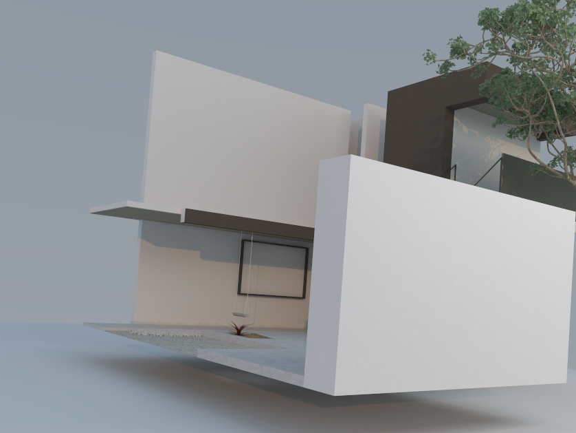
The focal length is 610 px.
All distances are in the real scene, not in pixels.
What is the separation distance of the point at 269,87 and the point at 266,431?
985 centimetres

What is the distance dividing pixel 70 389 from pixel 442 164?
342 inches

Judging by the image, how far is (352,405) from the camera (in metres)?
8.82

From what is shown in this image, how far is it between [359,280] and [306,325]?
940 cm

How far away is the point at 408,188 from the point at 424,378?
2.07 metres

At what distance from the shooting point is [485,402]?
9986mm

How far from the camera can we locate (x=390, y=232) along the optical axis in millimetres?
6315

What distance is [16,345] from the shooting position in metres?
13.0

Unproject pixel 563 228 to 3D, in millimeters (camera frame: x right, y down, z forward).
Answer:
(3735, 171, 8290)

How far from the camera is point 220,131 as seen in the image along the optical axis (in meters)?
14.0

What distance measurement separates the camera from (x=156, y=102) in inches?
516

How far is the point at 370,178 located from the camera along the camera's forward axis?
6182 mm

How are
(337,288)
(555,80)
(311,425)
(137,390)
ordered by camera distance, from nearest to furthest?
(337,288), (311,425), (137,390), (555,80)

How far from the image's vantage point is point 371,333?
20.0 ft

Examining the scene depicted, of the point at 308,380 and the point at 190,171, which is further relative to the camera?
the point at 190,171

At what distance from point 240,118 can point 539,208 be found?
804cm

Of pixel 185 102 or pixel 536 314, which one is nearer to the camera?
pixel 536 314

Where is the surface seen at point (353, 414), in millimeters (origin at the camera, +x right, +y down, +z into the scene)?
(902, 2702, 8150)

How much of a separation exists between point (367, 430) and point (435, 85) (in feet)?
28.3

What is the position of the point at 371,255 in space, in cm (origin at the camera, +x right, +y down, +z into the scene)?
(84, 40, 614)

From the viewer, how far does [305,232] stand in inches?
505

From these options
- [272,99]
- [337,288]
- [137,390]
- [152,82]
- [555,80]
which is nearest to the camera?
[337,288]

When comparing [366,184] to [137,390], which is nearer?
[366,184]
